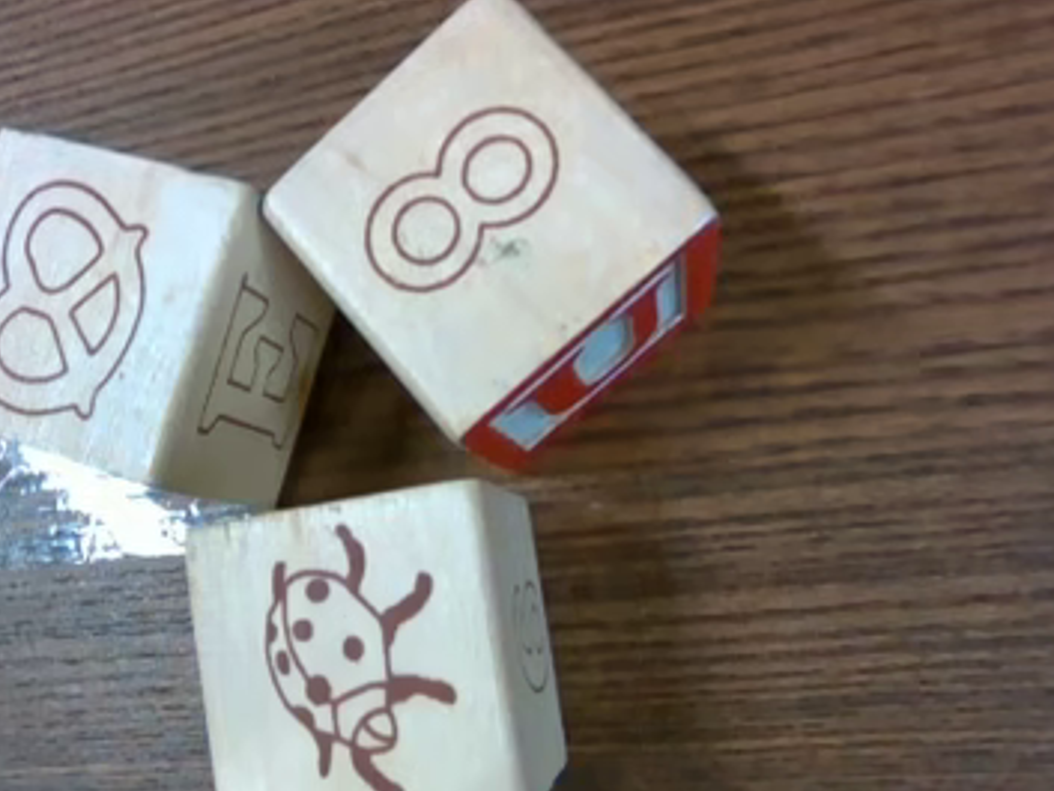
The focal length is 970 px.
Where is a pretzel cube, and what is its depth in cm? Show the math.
Pixel: (70, 296)
Opposite edges: (93, 466), (182, 169)
Span in the image = √((182 − 93)² + (466 − 169)²) = 310 px
Real span ≈ 3.0 cm
Distance from the camera = focal length × real span / span in the image = 970 × 3.0 / 310 = 9.4 cm
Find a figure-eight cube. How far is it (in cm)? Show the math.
Pixel: (488, 219)
Opposite edges: (376, 344), (627, 114)
Span in the image = √((627 − 376)² + (344 − 114)²) = 340 px
Real span ≈ 2.9 cm
Distance from the camera = focal length × real span / span in the image = 970 × 2.9 / 340 = 8.3 cm
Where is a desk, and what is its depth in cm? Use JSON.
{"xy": [1040, 598], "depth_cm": 10.0}
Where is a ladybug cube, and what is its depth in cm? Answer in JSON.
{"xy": [374, 670], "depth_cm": 8.5}
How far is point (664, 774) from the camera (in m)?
0.108
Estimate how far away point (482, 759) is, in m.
0.082
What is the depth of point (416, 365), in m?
0.086
